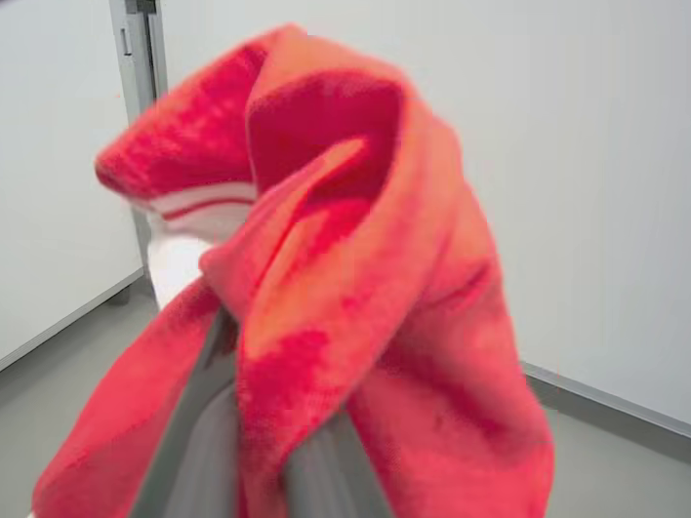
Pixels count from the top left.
- pixel column 33, row 193 depth (from camera) (mm): 555
- camera range to pixel column 124, row 50 (mm): 618
- pixel column 81, row 333 ↔ pixel column 124, row 50 distance (mm): 468
- line length pixel column 629, row 374 to pixel column 33, row 193 (mm): 785
